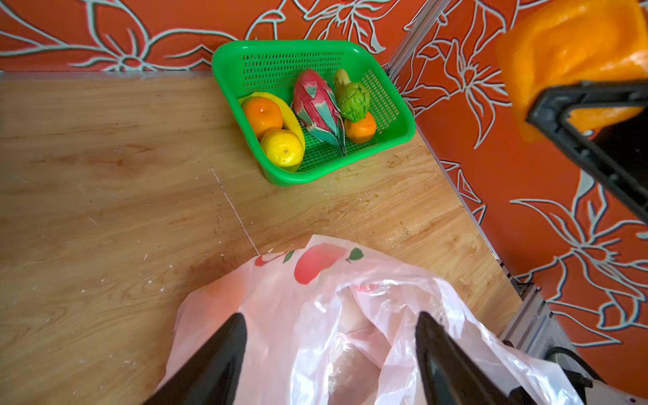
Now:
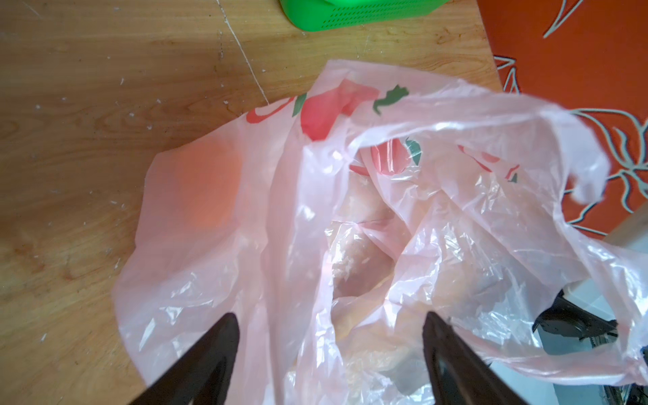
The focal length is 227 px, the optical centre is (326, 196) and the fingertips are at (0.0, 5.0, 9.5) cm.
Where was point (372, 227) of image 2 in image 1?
[359, 337]
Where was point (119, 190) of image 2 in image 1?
[133, 350]
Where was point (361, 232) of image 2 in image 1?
[349, 342]
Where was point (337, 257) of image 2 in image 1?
[330, 369]
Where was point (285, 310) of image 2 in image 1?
out of view
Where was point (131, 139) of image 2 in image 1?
[148, 302]
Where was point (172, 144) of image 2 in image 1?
[178, 299]
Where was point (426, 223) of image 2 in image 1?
[400, 335]
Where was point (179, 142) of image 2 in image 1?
[186, 293]
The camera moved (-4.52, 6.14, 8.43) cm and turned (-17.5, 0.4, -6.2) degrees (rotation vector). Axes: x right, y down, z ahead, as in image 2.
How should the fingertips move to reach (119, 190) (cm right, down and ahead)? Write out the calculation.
In image 1: (133, 350)
Lens distortion: small, but non-square pixels can throw off triangulation
Estimated depth ≈ 21.3 cm
Right of the camera = (x - centre x) × depth / focal length = (119 - 326) × 21.3 / 227 = -19.4 cm
Down from the camera = (y - centre y) × depth / focal length = (190 - 196) × 21.3 / 227 = -0.6 cm
Offset = (right, down, depth) - fingertips = (-19.4, -0.6, 21.3) - (0.0, 5.0, 9.5) = (-19.4, -5.6, 11.8) cm
Would the fingertips close on that exact spot? no
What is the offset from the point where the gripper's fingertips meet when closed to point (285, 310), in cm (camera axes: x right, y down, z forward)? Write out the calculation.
In image 1: out of view, so can't triangulate
Estimated depth ≈ 11.6 cm
Right of the camera ≈ -2.1 cm
Down from the camera ≈ 5.4 cm
Offset = (right, down, depth) - fingertips = (-2.1, 5.4, 11.6) - (0.0, 5.0, 9.5) = (-2.1, 0.4, 2.1) cm
Would the fingertips close on that exact spot? no
